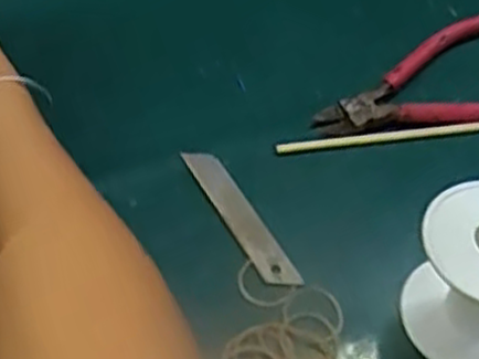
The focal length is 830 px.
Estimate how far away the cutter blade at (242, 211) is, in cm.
45.1
